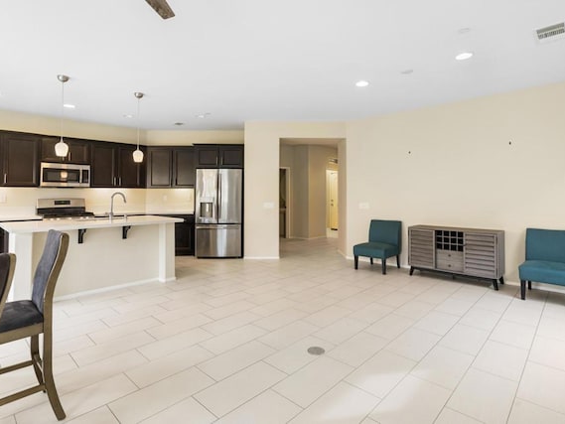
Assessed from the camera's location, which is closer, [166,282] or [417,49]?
[417,49]

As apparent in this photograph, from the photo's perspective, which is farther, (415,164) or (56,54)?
(415,164)

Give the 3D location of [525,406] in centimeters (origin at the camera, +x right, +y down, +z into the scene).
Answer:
(146, 117, 190)

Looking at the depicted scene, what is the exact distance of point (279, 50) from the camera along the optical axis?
324cm

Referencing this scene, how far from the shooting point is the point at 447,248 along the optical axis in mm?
4653

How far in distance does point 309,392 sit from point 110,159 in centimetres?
610

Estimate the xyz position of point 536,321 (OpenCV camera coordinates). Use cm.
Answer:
(256, 110, 320)

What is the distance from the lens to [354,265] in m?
5.50

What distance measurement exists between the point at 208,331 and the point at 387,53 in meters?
3.29

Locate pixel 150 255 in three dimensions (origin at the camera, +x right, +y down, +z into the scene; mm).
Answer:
(-1912, 633, 4658)

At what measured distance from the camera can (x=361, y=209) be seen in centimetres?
608

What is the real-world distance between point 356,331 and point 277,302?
1111mm

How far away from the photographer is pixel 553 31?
9.26 feet

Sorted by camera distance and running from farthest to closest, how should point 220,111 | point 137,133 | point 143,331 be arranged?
1. point 137,133
2. point 220,111
3. point 143,331

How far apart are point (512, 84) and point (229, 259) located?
5255 mm

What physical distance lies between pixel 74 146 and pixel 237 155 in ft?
9.84

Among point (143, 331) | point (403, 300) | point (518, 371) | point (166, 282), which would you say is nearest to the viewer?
point (518, 371)

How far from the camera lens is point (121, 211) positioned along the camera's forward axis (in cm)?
682

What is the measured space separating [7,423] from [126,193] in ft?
18.6

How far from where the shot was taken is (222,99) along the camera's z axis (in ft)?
16.1

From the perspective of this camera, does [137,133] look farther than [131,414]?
Yes

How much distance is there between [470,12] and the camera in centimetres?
258

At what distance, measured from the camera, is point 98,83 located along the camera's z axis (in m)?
4.24
